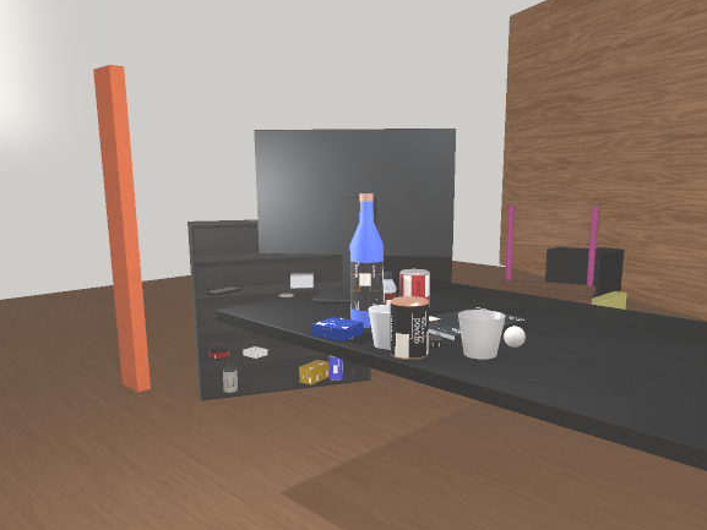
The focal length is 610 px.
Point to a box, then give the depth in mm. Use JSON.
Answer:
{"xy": [337, 329], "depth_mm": 1275}

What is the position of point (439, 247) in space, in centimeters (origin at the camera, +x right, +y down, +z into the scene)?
(23.4, -4.7, 165.5)

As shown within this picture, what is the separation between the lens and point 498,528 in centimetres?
164.0

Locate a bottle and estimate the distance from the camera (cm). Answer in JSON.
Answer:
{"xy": [365, 265], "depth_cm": 136.1}

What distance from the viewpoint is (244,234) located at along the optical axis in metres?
2.765

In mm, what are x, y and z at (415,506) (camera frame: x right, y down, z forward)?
(185, 717, 1763)

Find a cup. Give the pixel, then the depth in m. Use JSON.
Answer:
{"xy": [480, 332], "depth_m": 1.122}

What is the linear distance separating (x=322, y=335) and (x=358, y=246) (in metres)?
0.216

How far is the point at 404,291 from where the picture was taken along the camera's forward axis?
1.477m

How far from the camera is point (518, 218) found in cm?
288.1

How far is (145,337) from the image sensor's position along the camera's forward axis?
2.748 m

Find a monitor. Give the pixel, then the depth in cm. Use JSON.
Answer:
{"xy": [332, 181], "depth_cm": 168.3}

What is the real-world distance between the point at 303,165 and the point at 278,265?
1190mm

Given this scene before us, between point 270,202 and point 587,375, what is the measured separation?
1.007 metres

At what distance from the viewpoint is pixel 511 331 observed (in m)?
1.201

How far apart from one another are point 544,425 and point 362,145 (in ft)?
4.500

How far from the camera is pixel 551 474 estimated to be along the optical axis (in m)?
1.936

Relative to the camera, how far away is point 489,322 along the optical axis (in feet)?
3.659
